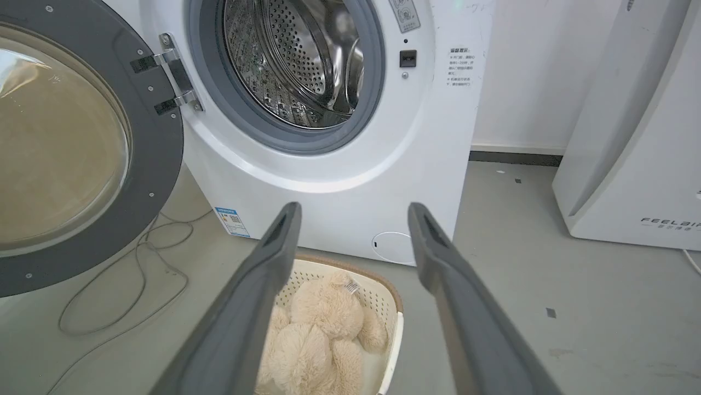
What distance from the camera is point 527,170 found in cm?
89.8

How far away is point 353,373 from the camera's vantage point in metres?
0.434

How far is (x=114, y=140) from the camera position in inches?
16.65

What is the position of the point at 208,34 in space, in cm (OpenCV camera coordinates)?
(-24.0, -27.3, 45.3)

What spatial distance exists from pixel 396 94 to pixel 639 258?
0.716 meters

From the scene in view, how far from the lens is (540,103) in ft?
2.563

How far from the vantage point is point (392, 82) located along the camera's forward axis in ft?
1.291

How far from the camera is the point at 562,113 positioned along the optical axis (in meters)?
0.778

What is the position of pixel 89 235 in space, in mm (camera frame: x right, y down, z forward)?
(-433, 70, 433)

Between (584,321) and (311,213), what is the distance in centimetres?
60.7

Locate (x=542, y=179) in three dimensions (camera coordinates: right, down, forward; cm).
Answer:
(62.8, -4.6, 85.5)

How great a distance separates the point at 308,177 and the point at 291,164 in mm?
44

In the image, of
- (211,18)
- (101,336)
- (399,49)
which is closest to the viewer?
(399,49)

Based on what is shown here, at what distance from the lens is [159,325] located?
628 mm

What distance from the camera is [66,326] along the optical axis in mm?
650

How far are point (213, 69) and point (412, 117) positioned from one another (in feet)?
1.212

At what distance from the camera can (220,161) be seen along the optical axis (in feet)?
1.925

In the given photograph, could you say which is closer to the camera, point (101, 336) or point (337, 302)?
point (337, 302)

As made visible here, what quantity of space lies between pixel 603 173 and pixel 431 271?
718 millimetres

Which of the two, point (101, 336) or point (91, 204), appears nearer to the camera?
point (91, 204)

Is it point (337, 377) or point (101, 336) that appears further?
point (101, 336)

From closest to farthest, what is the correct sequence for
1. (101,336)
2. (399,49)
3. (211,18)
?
(399,49) < (211,18) < (101,336)

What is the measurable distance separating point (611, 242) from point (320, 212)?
0.727 m
